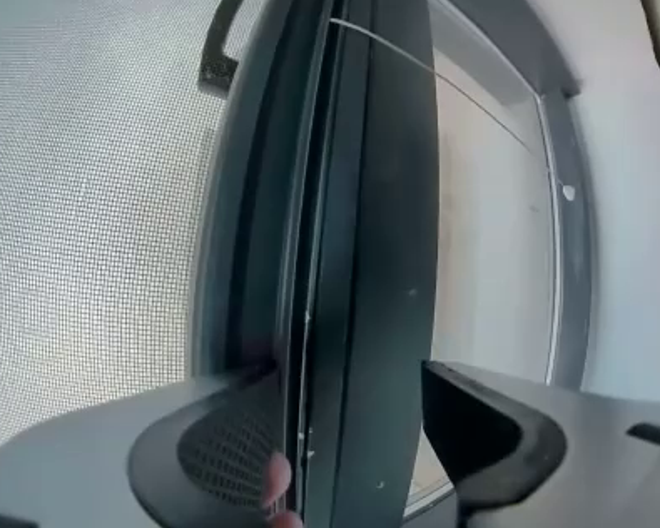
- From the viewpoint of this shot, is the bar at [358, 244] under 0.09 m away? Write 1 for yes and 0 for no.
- 0
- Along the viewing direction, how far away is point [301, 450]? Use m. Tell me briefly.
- Maybe 0.12 m.
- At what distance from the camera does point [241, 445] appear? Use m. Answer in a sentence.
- It's about 0.09 m away.
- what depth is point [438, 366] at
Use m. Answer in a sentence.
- It's about 0.10 m away.
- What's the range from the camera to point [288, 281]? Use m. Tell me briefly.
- 0.12 m.
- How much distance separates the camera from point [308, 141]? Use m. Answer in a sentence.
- I'd estimate 0.12 m.
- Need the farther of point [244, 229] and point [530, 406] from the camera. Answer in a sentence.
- Point [244, 229] is deeper.
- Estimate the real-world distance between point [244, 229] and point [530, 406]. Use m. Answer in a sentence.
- I'd say 0.13 m.
